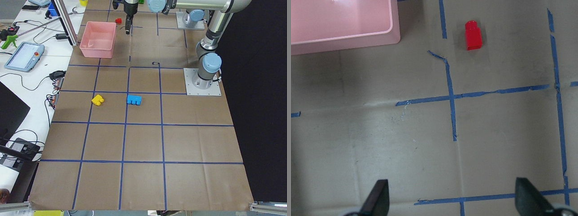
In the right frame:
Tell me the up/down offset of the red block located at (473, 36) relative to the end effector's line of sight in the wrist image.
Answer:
17.7 centimetres up
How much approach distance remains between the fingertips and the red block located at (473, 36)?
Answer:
About 30.5 centimetres
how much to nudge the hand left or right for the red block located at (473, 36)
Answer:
6.8 centimetres right
